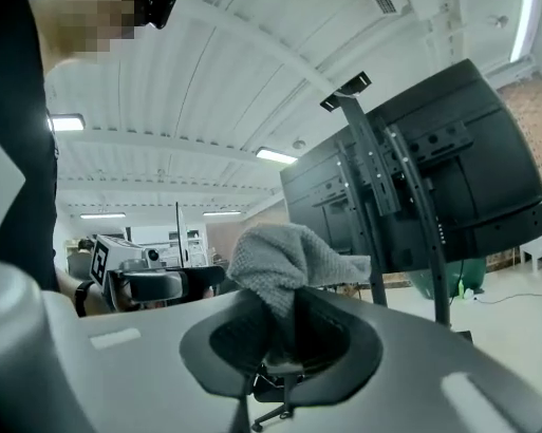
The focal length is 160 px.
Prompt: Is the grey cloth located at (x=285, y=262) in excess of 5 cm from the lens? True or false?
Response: true

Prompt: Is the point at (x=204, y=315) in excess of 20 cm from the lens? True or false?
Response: false

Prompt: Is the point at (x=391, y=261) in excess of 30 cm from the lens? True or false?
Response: true

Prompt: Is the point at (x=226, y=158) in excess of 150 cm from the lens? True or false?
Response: true

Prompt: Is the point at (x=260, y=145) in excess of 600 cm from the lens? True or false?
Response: false

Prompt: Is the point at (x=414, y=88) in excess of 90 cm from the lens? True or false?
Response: false

